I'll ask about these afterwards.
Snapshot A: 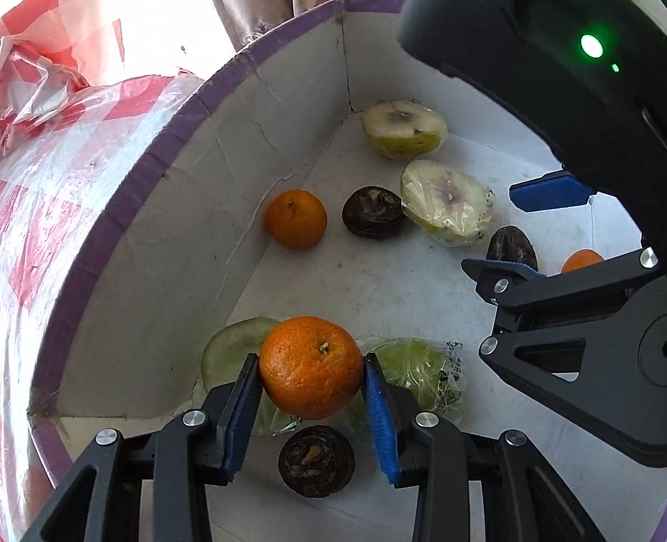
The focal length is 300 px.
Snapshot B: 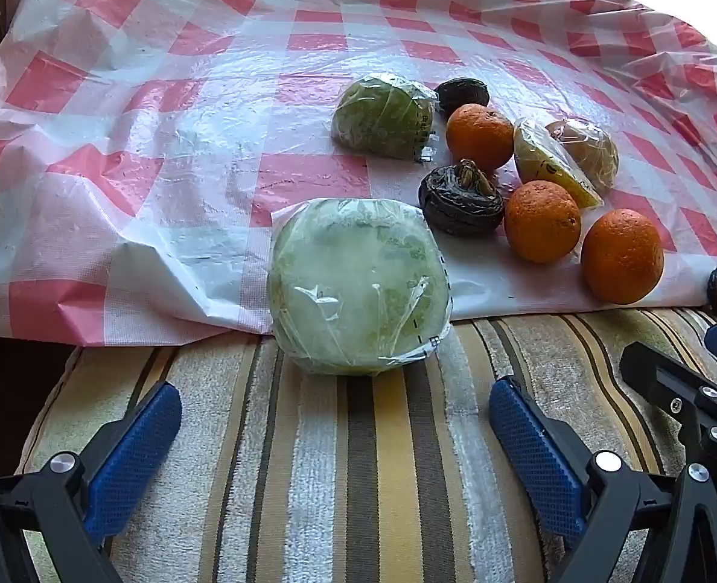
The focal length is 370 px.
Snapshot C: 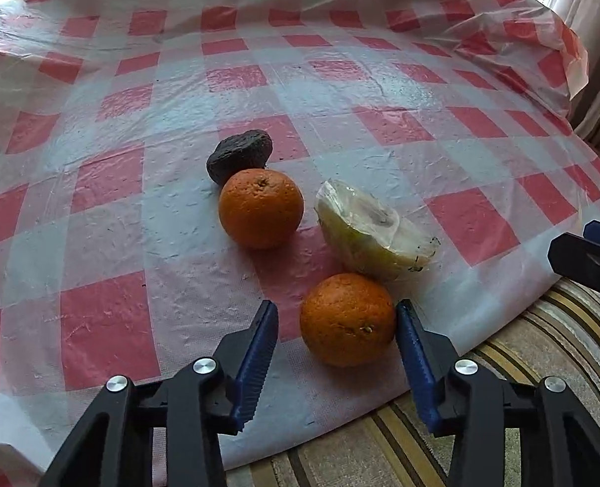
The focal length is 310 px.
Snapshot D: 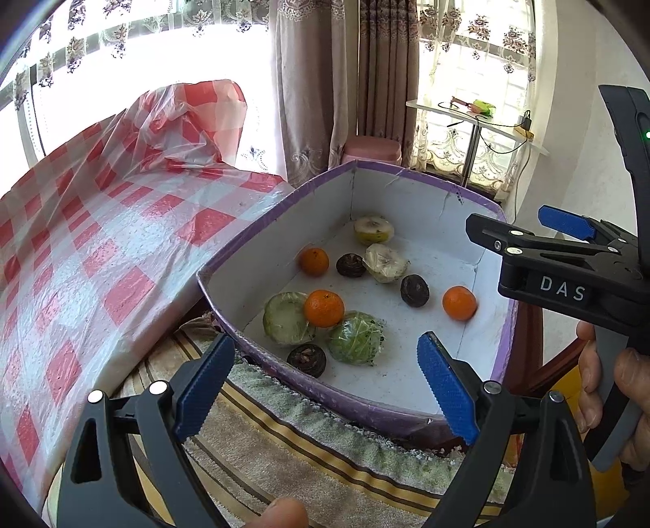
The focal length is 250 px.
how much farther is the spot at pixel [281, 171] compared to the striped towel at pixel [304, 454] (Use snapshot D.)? about 106.8 centimetres
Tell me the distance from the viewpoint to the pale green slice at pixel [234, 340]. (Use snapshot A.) about 14.1 centimetres
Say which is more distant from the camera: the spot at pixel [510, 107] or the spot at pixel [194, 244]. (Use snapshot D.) the spot at pixel [510, 107]
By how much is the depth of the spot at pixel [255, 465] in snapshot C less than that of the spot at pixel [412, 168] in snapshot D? 153.2 centimetres
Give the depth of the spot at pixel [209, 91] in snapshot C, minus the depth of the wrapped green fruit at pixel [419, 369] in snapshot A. 11.9 centimetres
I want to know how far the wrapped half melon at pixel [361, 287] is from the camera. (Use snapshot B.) about 11.2 centimetres
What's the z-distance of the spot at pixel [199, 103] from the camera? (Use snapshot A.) about 11.1 centimetres
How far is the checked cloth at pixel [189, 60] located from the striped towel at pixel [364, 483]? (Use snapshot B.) about 34.3 centimetres
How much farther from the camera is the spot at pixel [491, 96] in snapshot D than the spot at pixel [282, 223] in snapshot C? 98.8 centimetres
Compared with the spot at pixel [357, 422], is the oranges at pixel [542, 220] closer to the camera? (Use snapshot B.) no
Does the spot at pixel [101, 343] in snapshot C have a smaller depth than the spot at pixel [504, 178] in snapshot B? yes
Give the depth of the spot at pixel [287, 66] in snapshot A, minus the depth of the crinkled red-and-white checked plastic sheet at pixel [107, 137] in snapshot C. -5.6 centimetres
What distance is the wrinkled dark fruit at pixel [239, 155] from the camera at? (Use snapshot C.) about 15.8 centimetres
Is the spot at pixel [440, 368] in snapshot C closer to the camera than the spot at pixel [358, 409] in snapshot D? yes
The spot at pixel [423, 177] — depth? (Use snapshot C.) about 20.0 centimetres
